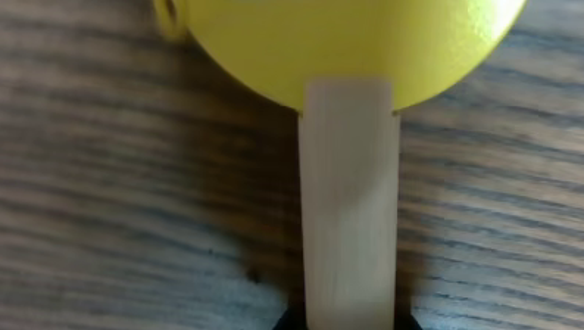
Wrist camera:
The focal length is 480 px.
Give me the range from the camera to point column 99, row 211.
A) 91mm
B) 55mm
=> A)
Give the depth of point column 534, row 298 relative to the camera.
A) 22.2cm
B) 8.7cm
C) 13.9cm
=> B)
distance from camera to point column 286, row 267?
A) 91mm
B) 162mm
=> A)
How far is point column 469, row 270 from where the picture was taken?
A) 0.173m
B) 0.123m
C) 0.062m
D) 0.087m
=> D)
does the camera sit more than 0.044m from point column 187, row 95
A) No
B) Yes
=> B)
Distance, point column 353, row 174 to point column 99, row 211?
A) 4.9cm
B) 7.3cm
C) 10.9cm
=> A)
